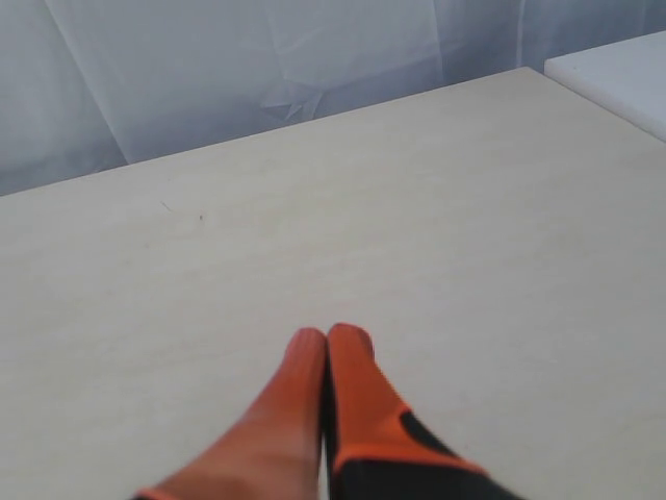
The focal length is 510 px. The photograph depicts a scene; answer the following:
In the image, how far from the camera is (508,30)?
2.295 feet

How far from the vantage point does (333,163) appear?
0.568 meters

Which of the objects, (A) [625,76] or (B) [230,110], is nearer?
(A) [625,76]

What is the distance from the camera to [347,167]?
1.821 feet

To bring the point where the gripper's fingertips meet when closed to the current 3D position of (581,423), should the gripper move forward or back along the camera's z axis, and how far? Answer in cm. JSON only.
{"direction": "forward", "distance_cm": 15.6}

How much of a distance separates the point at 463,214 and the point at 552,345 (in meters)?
0.154

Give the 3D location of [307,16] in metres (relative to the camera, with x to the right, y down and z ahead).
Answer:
(-0.030, -0.269, 0.653)

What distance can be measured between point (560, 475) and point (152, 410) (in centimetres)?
24.4

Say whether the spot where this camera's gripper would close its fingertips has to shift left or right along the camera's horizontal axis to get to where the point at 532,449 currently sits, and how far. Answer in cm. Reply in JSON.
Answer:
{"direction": "right", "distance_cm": 10.5}

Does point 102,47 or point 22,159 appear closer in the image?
point 102,47

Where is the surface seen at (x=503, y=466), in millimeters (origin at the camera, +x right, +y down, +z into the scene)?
(88, 122, 266)

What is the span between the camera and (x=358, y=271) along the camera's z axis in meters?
0.410

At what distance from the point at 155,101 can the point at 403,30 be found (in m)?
0.341

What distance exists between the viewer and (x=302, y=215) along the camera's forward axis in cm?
49.3

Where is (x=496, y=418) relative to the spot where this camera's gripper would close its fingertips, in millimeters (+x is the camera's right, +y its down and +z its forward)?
(92, 73, 167)

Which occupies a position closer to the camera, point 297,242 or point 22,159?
point 297,242

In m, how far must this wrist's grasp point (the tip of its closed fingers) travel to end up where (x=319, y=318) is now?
0.259

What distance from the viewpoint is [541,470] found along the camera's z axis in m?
0.260

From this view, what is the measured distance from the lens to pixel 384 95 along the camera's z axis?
0.728 meters

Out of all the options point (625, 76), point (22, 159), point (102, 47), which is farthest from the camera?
point (22, 159)

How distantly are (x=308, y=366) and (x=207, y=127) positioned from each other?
2.184 feet

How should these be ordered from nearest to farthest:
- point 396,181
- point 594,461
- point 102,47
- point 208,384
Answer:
point 594,461
point 208,384
point 396,181
point 102,47

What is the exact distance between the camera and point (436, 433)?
0.287 meters

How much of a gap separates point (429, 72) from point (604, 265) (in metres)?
0.431

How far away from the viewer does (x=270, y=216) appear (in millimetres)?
502

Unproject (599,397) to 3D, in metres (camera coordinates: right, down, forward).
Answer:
(0.148, 0.093, 0.286)

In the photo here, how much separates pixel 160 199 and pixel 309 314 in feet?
0.904
